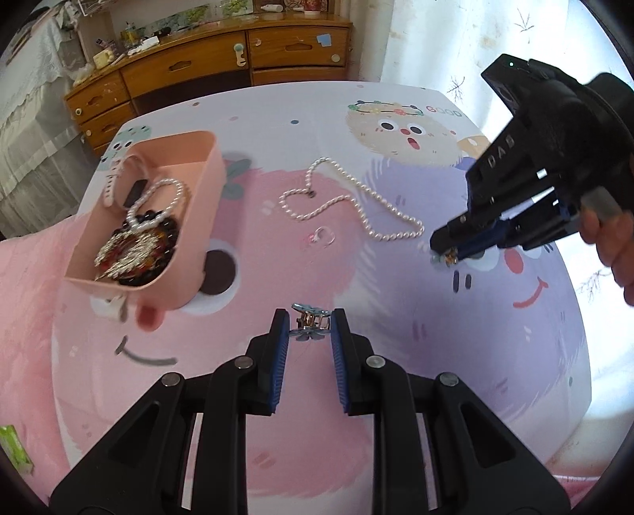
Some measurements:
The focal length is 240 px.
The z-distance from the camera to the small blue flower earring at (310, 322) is 12.5 centimetres.
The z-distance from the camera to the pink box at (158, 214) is 20.5 centimetres.
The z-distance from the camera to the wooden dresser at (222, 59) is 61.3 centimetres.
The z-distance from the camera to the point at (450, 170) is 26.8 centimetres.
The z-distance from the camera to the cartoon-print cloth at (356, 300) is 18.7 centimetres.
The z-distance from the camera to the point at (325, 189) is 24.1 centimetres.
